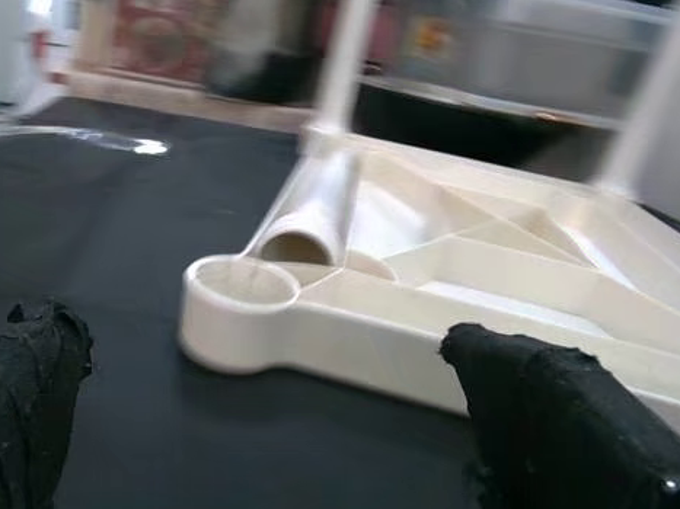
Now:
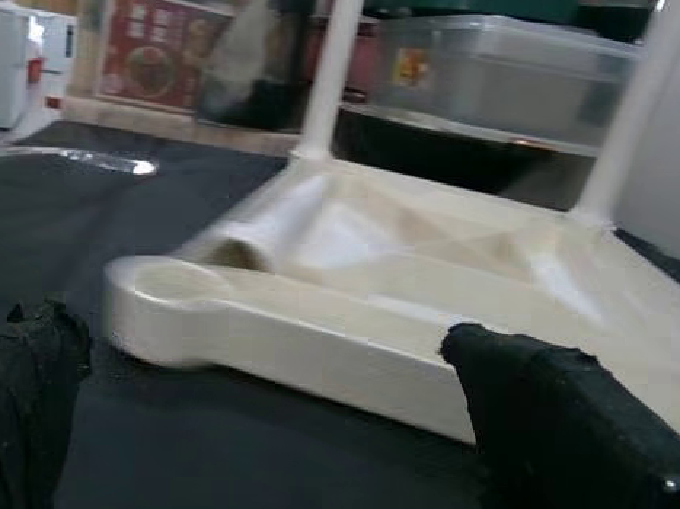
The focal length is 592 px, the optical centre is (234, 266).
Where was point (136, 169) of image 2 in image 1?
[146, 149]
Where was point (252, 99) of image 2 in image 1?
[262, 72]
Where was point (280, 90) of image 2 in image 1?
[289, 63]
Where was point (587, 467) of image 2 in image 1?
on the gripper
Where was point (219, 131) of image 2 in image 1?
[228, 106]
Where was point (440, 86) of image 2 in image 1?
[462, 57]
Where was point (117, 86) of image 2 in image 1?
[123, 60]
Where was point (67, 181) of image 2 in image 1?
[73, 161]
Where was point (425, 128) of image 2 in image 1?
[446, 102]
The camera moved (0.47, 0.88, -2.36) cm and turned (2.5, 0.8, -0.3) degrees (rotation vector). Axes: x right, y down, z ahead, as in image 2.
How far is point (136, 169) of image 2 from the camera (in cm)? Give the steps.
In image 1: (146, 149)
Lens distortion: small
Corrected for the turn = (146, 149) rotated by (-2.5, -0.8, 0.3) degrees = (139, 175)
Shift in y = 175 - 169 = 6 px, too small to triangulate
Depth ~ 65.0 cm
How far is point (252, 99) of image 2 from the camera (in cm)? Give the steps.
In image 1: (262, 72)
Lens distortion: small
Corrected for the turn = (262, 72) rotated by (-2.5, -0.8, 0.3) degrees = (254, 100)
Shift in x = 254 - 252 = 2 px, too small to triangulate
Depth ~ 110.0 cm
